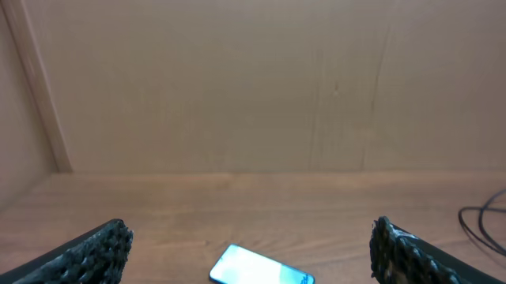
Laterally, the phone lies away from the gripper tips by 17 millimeters left.
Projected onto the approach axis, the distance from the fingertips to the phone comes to 218 millimeters.
